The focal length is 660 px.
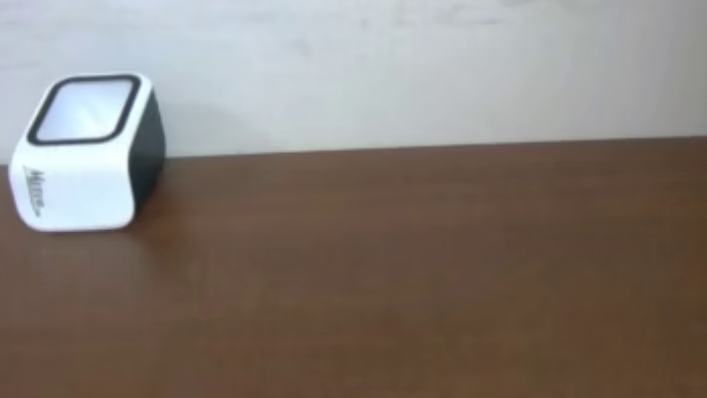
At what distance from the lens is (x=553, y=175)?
1.823 ft

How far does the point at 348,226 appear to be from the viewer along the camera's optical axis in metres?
0.51

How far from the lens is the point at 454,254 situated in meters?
0.46

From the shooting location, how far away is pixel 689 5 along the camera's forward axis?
556mm

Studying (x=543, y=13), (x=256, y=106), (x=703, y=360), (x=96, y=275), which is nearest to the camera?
(x=703, y=360)

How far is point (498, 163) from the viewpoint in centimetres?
59.0

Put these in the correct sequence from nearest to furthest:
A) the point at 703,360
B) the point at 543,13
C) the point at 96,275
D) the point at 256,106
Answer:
the point at 703,360, the point at 96,275, the point at 543,13, the point at 256,106

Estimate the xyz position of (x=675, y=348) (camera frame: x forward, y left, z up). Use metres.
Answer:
(0.348, -0.180, -0.083)

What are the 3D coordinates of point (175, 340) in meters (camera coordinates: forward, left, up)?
(0.401, 0.104, -0.084)

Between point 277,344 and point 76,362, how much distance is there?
11.4 cm

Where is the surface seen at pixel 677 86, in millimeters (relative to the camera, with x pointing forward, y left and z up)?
(590, -303, 106)

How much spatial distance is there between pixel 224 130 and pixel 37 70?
170 mm

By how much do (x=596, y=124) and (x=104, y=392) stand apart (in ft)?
1.56

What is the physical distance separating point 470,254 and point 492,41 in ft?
0.74

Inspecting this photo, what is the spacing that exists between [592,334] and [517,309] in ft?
0.16

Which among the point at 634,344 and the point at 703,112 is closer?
the point at 634,344

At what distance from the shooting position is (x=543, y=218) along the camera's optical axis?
0.49 m

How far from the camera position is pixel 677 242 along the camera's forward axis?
0.45 metres

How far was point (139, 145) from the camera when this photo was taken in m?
0.54

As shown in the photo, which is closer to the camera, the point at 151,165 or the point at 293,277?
the point at 293,277

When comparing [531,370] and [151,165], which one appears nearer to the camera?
[531,370]

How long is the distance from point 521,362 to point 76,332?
26.7cm

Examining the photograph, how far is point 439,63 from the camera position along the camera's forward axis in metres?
0.60
